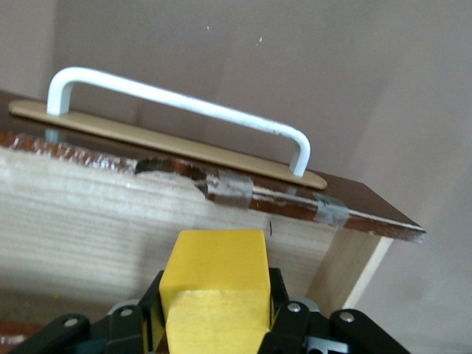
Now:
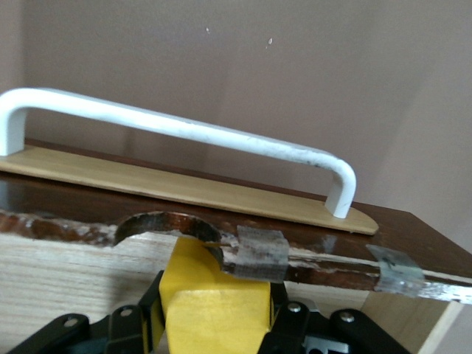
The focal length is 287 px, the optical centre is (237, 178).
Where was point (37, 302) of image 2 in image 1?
[65, 238]
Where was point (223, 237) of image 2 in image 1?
[208, 176]
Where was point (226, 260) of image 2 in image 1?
[209, 191]
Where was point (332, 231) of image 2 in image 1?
[290, 184]
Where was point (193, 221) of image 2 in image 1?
[188, 167]
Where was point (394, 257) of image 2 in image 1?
[330, 200]
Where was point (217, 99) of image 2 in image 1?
[214, 86]
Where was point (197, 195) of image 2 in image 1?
[192, 150]
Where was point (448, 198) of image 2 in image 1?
[412, 183]
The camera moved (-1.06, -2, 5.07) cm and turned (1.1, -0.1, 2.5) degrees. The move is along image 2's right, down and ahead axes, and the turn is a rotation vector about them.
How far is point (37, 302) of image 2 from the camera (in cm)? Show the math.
Same point in image 1: (65, 238)
Lens distortion: small
Corrected for the turn = (65, 238) rotated by (-1.1, 0.1, -2.5) degrees = (68, 251)
Shift in y = 251 − 302 = -51 px
Pixels from centre = 251 − 178 = 73 px
Depth = (focal length × move down − pixels from centre × move ahead) ÷ shift = (287 × (-2) − 73 × 5.07) ÷ (-51) = (-574 − 370.11) ÷ (-51) = -944.11 ÷ (-51) = 18.5 cm
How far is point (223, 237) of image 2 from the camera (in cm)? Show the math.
Same point in image 1: (208, 176)
Lens distortion: small
Corrected for the turn = (208, 176) rotated by (-1.1, 0.1, -2.5) degrees = (209, 183)
Shift in y = 183 − 237 = -54 px
Pixels from centre = 183 − 178 = 5 px
Depth = (focal length × move down − pixels from centre × move ahead) ÷ shift = (287 × (-2) − 5 × 5.07) ÷ (-54) = (-574 − 25.35) ÷ (-54) = -599.35 ÷ (-54) = 11.1 cm
